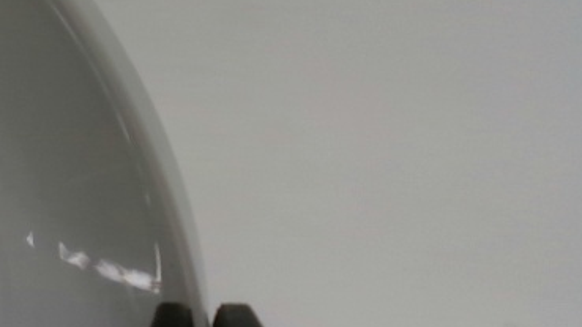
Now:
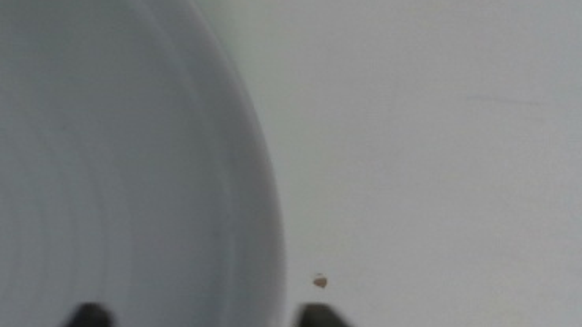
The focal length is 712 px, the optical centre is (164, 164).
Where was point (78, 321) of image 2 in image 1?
on the gripper
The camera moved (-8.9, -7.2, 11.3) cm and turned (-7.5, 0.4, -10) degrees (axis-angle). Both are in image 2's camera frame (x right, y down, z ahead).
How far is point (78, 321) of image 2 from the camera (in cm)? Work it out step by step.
Same point in image 1: it moves with the camera, so can't triangulate
Depth by eye ≈ 10.9 cm
